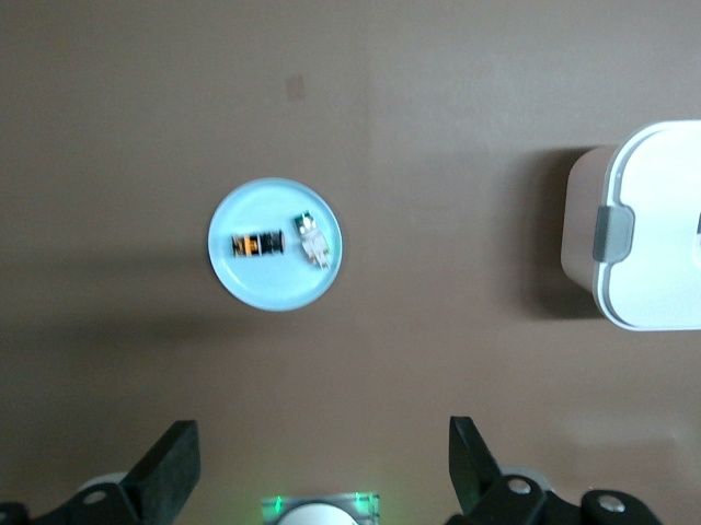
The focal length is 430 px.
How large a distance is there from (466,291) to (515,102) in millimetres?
273

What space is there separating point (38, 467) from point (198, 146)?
0.573 metres

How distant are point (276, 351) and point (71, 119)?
42.0cm

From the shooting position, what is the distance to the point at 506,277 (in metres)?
0.632

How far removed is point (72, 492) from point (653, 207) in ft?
3.035

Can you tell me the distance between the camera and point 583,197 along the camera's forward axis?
1.753 ft

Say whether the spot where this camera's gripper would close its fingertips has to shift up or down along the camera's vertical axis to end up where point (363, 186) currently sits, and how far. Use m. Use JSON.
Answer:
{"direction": "up", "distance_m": 0.175}

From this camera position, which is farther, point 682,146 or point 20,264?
point 20,264

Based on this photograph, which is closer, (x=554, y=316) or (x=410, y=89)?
(x=410, y=89)

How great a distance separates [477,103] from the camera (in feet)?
1.879

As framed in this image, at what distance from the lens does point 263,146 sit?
573 millimetres

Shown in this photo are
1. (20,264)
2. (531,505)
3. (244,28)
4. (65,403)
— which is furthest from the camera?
(65,403)

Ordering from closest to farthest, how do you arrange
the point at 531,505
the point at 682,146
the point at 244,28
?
the point at 531,505 → the point at 682,146 → the point at 244,28

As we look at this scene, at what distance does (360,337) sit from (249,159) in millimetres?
304

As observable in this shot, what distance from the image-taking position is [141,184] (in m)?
0.576

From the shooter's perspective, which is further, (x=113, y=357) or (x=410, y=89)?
(x=113, y=357)

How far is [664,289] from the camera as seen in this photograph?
0.485 metres

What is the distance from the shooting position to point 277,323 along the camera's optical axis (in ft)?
2.075

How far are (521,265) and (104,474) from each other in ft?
2.415

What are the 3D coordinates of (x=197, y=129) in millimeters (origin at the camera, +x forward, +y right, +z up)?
(564, -209, 184)

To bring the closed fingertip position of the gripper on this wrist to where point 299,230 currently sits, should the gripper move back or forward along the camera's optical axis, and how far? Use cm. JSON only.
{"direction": "forward", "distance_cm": 41.2}

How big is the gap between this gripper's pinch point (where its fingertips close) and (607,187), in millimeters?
447

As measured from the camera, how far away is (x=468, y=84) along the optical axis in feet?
1.858

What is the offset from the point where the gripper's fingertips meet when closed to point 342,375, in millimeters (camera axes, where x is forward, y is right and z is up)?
(494, -8, -106)

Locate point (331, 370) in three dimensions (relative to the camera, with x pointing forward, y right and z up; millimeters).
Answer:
(655, -35, -159)

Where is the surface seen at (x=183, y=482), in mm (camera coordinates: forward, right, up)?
(136, -55, -69)

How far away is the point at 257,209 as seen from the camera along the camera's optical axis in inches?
23.21
